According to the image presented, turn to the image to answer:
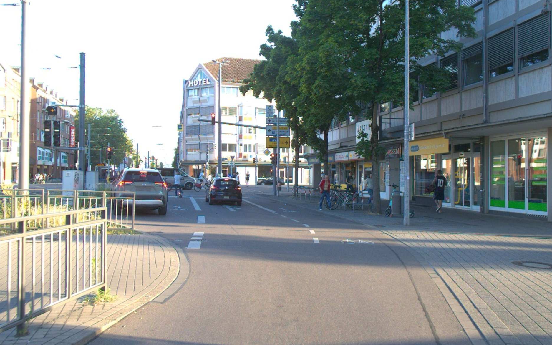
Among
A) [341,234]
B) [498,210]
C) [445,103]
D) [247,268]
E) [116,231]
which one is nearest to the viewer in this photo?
[247,268]

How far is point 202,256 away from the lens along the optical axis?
334 inches

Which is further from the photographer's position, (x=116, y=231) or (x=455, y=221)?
(x=455, y=221)

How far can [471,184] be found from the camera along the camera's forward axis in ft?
66.6

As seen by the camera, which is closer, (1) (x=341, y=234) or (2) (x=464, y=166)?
(1) (x=341, y=234)

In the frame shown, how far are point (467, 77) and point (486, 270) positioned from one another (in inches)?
605

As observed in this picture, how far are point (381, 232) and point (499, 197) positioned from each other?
33.0 feet

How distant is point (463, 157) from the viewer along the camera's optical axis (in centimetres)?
2112

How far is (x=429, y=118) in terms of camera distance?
23820mm

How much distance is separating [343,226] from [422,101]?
12.4 meters

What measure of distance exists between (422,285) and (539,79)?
1316cm

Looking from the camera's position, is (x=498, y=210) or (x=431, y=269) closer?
(x=431, y=269)

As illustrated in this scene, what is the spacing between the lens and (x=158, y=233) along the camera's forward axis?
11766mm

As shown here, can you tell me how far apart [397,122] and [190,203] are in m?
12.5

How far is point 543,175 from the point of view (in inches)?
643

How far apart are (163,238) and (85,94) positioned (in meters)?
12.7

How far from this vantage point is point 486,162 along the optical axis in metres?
19.2

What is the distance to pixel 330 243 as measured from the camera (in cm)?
1063

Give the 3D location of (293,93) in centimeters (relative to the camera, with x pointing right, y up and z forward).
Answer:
(88, 372, 2334)

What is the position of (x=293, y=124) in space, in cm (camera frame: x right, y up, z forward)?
(119, 319, 3307)

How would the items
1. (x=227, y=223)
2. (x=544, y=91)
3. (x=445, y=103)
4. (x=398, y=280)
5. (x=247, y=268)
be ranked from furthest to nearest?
(x=445, y=103)
(x=544, y=91)
(x=227, y=223)
(x=247, y=268)
(x=398, y=280)

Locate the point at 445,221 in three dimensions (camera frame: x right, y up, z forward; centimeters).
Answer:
(595, -163, 1670)

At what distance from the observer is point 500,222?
1557 cm
